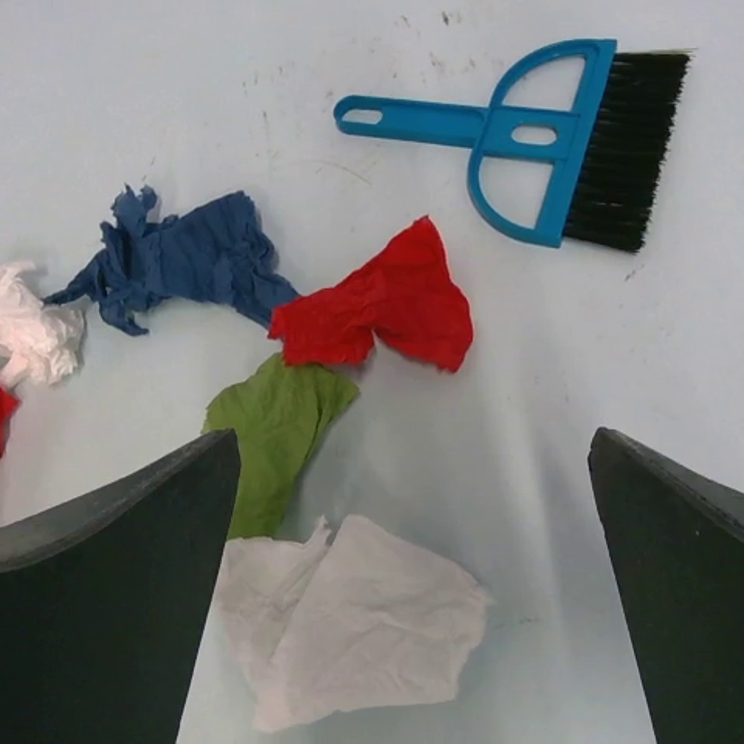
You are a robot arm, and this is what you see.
Determine how far the end effector tips are from the red scrap seen at <382, 303>.
Approx. 10.5 centimetres
How big is the sideways gap from the hand to the crumpled white wad seen at <351, 622>, and which way?
2.0 centimetres left
Check: the small white wad seen at <24, 326> lies to the left of the end effector? Return a boolean.
True
Measured only along the gripper's pointing direction, how far away from the fingertips is the green scrap seen at <279, 420>?
Approx. 4.8 centimetres
How far does the blue hand brush sit from the gripper fingertips?
Approx. 18.0 centimetres
The gripper must shift which way to line up with the dark blue scrap seen at <186, 264>, left or right?
Left
remaining gripper advance to the small white wad seen at <24, 326>?
Approx. 10.7 centimetres
